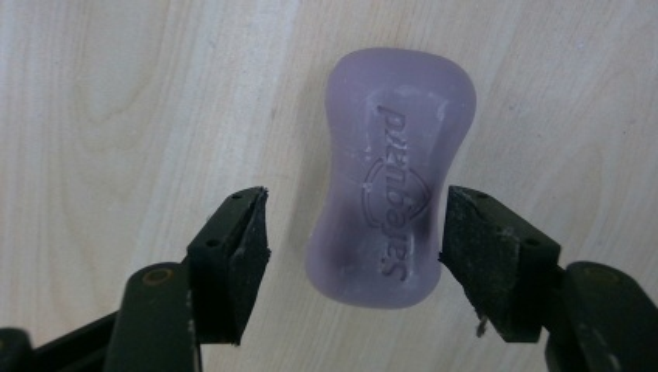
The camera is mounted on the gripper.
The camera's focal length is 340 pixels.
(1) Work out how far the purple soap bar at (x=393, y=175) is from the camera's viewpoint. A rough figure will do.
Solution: 11 centimeters
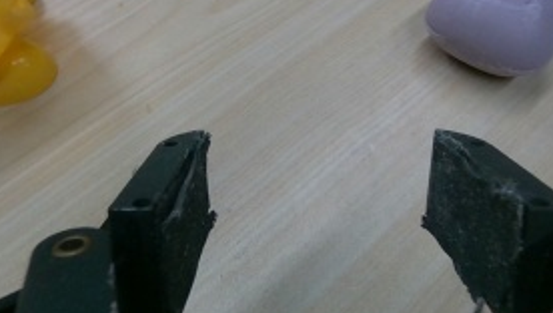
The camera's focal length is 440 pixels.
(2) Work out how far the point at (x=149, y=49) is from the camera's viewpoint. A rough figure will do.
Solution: 20 centimeters
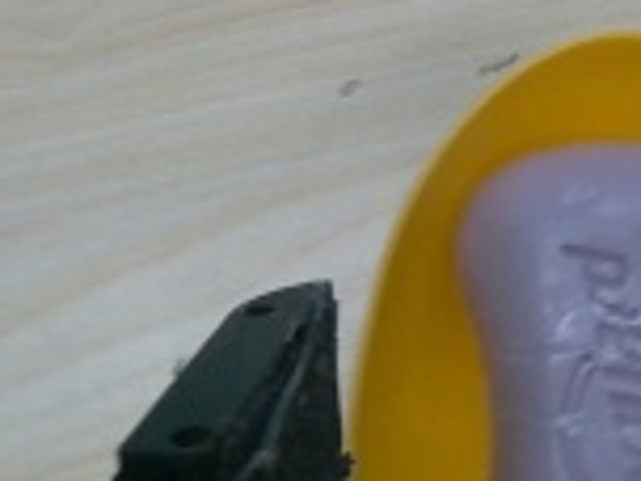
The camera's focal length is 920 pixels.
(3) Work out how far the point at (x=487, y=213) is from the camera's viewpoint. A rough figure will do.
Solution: 13 centimeters
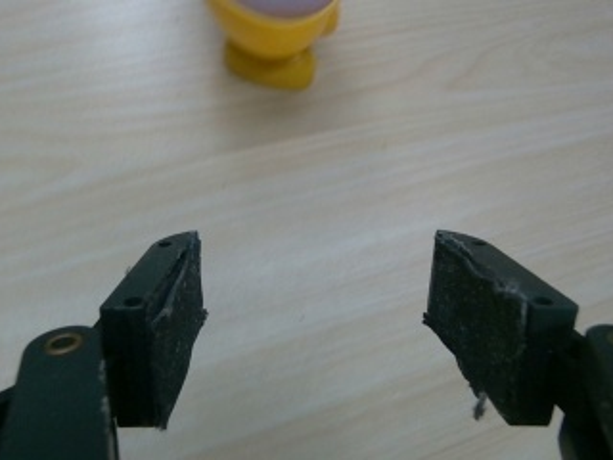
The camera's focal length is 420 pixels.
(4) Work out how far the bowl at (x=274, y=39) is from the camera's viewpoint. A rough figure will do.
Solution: 18 centimeters
